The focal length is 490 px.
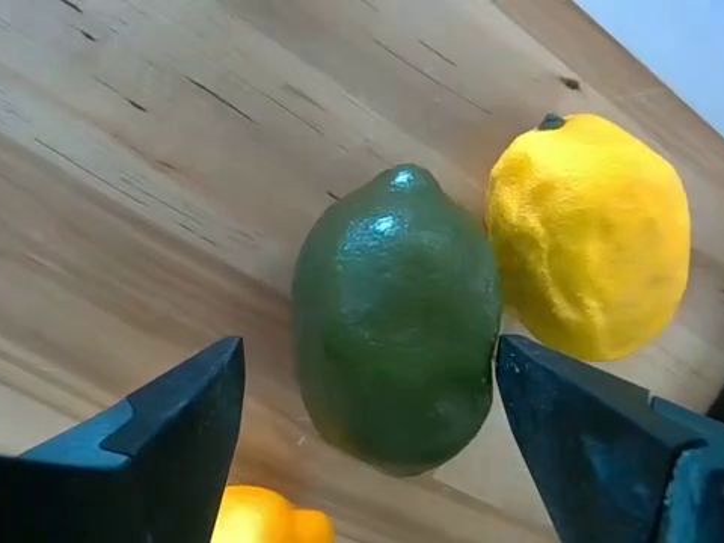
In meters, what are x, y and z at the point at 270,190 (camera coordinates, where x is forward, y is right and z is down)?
(0.135, -0.026, -0.022)

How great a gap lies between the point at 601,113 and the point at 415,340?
102mm

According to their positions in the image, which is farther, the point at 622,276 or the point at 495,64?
the point at 495,64

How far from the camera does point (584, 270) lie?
0.385 ft

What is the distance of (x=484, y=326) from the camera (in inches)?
4.29

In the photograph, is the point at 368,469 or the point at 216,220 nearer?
the point at 216,220

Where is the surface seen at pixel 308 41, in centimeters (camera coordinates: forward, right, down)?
(13.0, -1.5, -6.2)

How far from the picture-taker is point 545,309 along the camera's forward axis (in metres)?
0.122

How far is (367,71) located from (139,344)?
3.90 inches

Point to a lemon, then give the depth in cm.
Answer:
[589, 237], 11.6 cm

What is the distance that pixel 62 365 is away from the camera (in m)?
0.130

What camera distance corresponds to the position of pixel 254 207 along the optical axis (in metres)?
0.135

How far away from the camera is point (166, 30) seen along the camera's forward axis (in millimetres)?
121

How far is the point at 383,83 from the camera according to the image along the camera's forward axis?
0.451 feet

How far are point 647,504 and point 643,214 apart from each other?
7.2cm

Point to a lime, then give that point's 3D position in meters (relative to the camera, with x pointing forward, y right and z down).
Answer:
[398, 320], at (0.105, 0.008, 0.010)

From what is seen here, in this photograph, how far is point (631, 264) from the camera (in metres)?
0.117

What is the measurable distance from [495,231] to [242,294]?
0.235 ft
